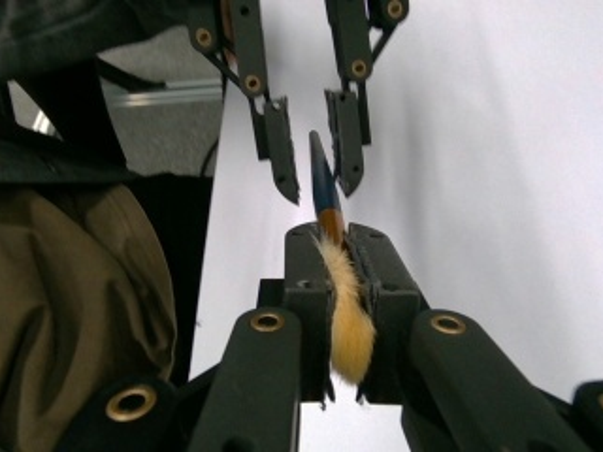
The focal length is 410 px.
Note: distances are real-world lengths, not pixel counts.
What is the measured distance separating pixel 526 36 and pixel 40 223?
0.424m

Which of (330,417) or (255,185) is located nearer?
(330,417)

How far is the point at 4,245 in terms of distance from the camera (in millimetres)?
304

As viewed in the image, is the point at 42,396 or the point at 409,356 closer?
the point at 409,356

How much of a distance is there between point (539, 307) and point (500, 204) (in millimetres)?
67

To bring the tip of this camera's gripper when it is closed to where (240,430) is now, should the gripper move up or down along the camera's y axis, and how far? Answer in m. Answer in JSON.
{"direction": "down", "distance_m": 0.018}

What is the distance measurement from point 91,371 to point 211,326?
135 millimetres

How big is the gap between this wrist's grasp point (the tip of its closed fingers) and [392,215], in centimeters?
15.7

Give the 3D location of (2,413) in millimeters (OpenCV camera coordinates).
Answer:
(-205, 129, 274)

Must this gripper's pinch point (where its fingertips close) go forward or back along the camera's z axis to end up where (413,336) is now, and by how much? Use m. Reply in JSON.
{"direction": "back", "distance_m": 0.043}

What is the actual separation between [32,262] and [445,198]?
1.012 feet

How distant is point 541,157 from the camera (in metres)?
0.268

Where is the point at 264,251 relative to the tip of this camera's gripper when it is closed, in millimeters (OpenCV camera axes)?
(-30, 9, 146)

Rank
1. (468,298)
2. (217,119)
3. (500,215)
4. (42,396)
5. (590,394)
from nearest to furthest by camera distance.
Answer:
1. (590,394)
2. (468,298)
3. (500,215)
4. (42,396)
5. (217,119)

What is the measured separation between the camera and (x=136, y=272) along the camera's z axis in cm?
36.5

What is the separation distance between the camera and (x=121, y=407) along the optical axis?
5.5 centimetres

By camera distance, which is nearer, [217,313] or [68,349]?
[217,313]

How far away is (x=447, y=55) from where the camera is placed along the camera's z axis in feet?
1.062

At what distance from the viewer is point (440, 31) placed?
0.339 meters

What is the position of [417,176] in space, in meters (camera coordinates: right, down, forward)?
(0.077, -0.033, 0.273)

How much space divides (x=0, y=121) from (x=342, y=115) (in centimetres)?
32.4

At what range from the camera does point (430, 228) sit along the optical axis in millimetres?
253

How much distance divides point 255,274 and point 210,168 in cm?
98.7

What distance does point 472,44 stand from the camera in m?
0.327

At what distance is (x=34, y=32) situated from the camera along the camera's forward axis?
0.279 m

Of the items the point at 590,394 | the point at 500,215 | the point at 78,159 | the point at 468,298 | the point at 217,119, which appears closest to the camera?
the point at 590,394

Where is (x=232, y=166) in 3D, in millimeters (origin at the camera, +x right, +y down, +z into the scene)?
(-50, -43, 296)
